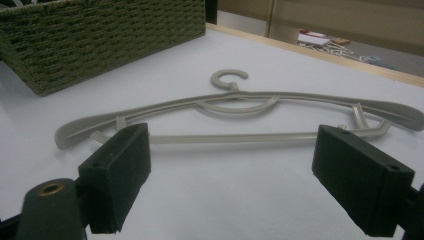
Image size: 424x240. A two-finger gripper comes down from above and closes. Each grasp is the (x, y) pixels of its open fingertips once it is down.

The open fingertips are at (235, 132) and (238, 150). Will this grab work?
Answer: Yes

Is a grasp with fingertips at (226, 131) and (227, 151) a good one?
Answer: Yes

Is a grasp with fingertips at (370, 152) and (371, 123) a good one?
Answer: No

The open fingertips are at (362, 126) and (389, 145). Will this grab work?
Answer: Yes

